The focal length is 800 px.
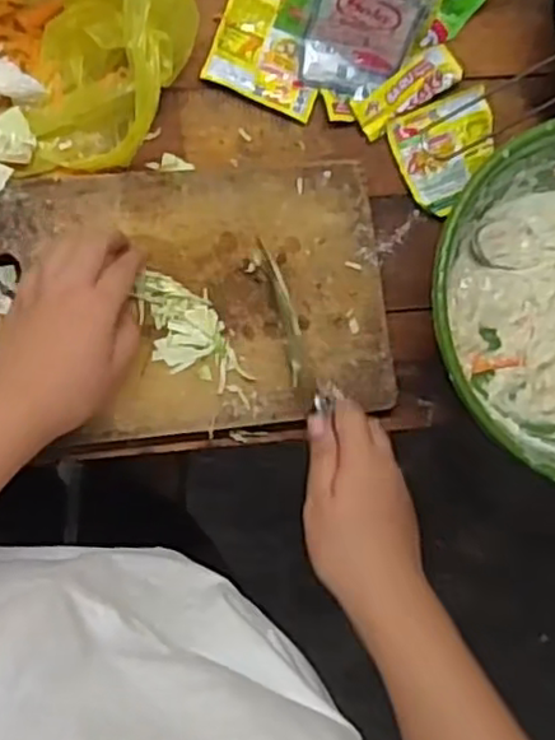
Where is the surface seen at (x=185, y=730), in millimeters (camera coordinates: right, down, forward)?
(-34, 126, 292)

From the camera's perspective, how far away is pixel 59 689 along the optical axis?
0.971 feet

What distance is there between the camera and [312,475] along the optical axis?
1.623ft

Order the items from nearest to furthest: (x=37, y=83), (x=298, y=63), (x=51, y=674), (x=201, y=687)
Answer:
(x=51, y=674)
(x=201, y=687)
(x=37, y=83)
(x=298, y=63)

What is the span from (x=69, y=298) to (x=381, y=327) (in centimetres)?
22.3

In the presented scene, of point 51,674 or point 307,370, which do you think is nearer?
point 51,674

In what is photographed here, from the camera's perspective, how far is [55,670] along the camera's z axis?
308mm

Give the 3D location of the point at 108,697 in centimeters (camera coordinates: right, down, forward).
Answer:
(-6.4, 12.2, 30.6)

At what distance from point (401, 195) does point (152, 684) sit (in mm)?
395

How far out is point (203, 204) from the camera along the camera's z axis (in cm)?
54.5

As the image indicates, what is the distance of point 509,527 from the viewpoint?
1382 millimetres

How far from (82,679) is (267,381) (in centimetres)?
27.2

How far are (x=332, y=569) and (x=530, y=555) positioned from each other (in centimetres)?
101.1

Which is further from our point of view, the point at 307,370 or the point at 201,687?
the point at 307,370

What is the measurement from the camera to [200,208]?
0.55m

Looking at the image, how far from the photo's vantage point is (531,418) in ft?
1.99

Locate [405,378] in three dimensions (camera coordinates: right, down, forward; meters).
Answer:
(0.091, 0.005, 0.597)

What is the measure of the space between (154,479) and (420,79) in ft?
2.76

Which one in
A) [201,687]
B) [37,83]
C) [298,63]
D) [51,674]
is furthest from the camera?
[298,63]

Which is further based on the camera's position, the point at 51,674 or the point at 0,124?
the point at 0,124

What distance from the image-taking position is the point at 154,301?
1.755 feet

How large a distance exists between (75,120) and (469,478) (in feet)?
3.39

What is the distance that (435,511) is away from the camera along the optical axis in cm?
141.1
